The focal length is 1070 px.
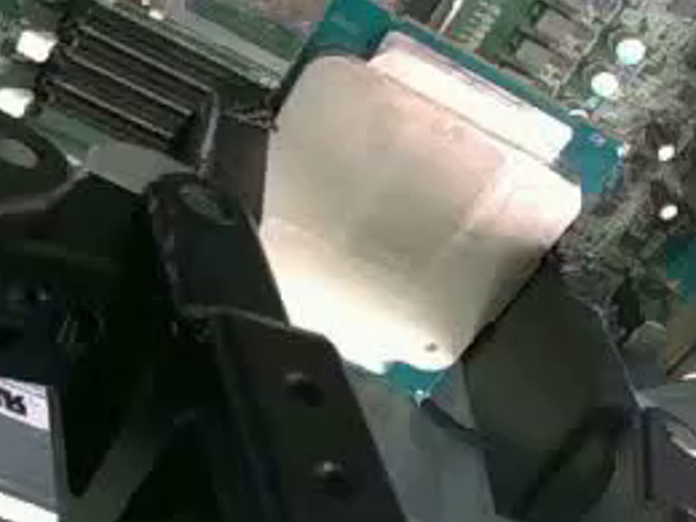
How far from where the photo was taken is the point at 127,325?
105 mm

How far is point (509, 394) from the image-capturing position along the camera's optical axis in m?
0.14

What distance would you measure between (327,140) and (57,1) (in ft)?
0.61

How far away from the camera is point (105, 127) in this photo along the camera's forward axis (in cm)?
32.9

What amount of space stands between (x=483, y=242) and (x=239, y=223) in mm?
48

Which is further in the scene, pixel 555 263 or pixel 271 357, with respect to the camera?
pixel 555 263

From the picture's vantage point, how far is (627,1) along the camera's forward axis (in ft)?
1.02

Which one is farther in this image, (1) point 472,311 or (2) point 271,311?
(1) point 472,311

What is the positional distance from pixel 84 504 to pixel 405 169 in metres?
0.06

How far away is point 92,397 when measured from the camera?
10.6 cm

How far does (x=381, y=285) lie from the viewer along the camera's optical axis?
0.500 feet

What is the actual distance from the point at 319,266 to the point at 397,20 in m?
0.04

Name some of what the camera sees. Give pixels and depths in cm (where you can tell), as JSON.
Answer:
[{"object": "cpu", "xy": [405, 215], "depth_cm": 14.6}, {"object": "small white tag", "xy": [12, 402]}]

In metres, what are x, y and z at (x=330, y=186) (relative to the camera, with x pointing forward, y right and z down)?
(0.144, -0.002, -0.010)

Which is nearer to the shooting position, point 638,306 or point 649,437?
point 649,437

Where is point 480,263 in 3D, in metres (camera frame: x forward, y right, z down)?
(0.150, 0.018, 0.000)

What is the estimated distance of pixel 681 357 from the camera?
34.7 centimetres

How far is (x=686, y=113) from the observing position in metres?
0.33
